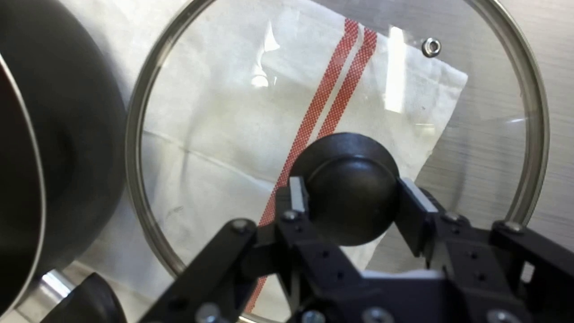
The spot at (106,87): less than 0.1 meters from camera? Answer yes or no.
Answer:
no
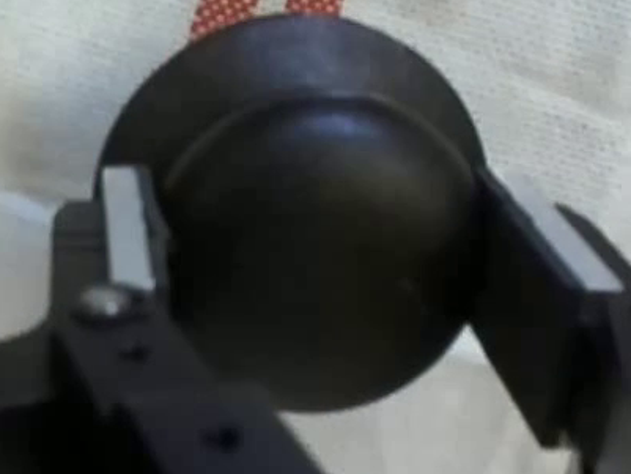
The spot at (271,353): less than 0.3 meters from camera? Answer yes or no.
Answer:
yes
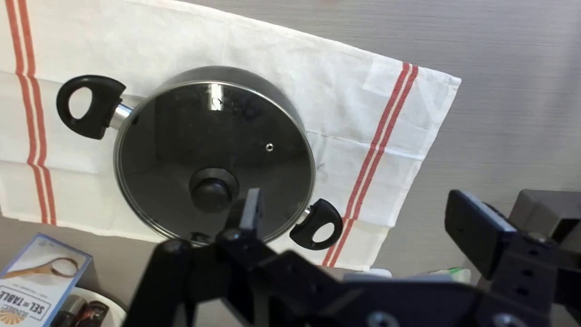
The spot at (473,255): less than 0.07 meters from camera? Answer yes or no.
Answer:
no
